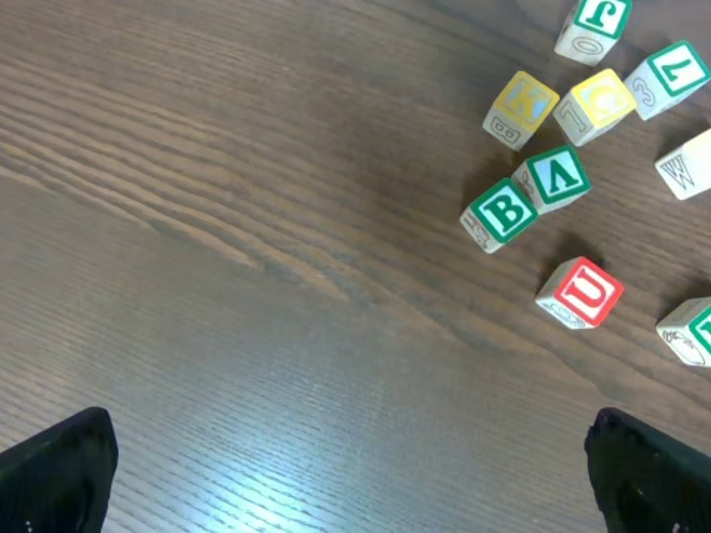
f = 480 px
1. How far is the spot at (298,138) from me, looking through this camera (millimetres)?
Its depth is about 322 mm.
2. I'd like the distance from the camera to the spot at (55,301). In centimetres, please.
Depth: 30.7 cm.
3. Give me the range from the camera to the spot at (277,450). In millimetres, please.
I'd say 290 mm.
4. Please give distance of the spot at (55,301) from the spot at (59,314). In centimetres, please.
Close to 0.9 cm.
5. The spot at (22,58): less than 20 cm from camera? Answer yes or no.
No
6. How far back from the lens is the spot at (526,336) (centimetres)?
I'd estimate 29.8 cm.
